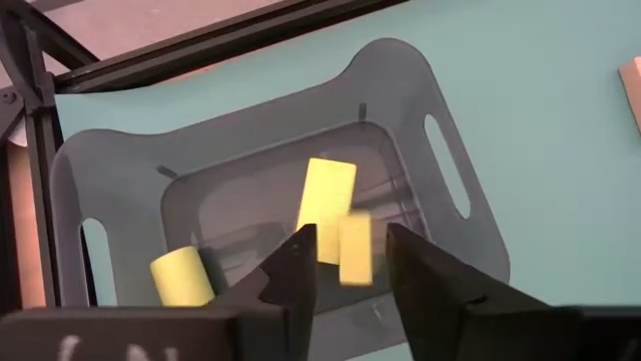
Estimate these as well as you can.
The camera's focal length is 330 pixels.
the bar at pixel <327, 206> distance (gripper tips) (mm) ... 89
the grey bin at pixel <441, 170> left/right from fingers (mm) ... right by 73
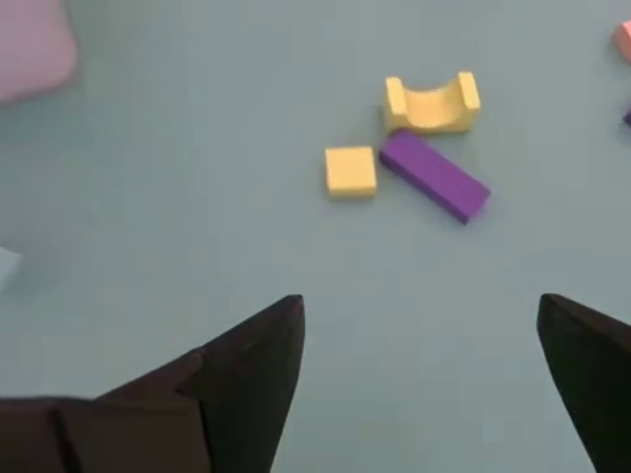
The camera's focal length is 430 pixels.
the yellow-green arch distance (gripper tips) (mm) ... 216
the purple bar left/right from fingers (mm) ... right by 26
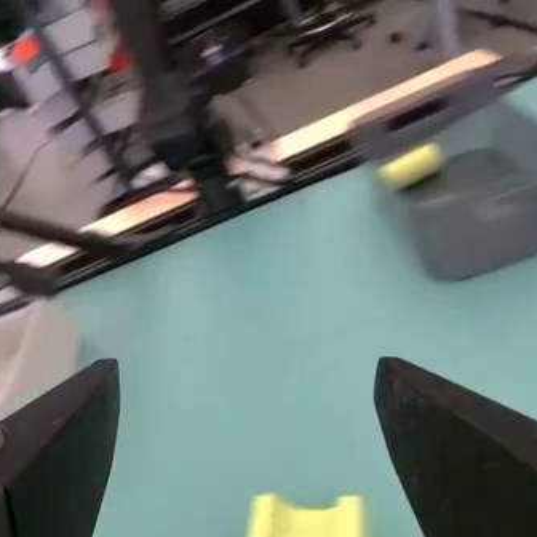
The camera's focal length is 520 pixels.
the yellow-green block distance (gripper tips) (mm) ... 223
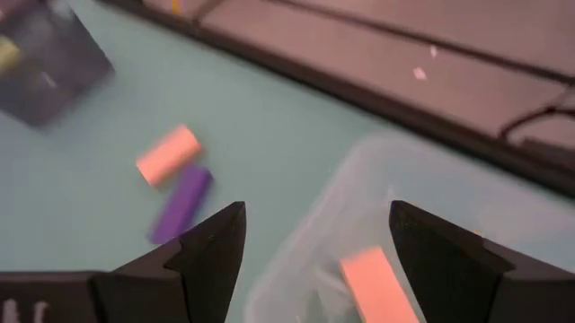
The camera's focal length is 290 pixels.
the salmon block distance (gripper tips) (mm) ... 99
